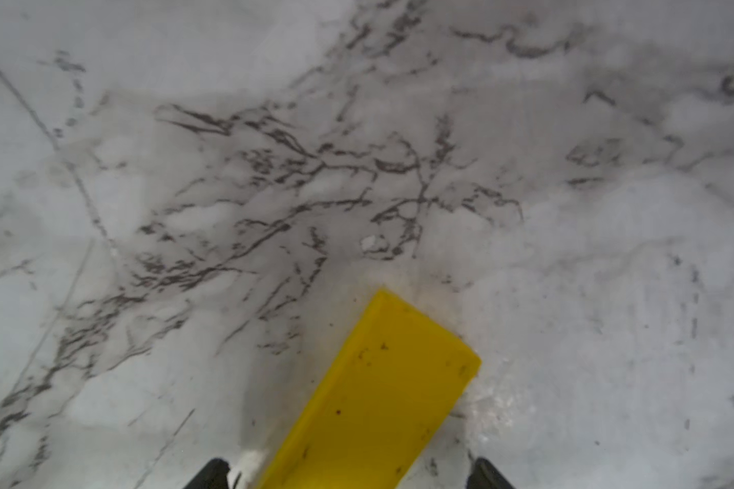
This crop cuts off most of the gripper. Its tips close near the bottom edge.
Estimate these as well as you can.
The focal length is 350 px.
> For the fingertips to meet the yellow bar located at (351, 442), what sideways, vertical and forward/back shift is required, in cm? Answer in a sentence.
That's 0.1cm left, 1.2cm up and 0.3cm forward.
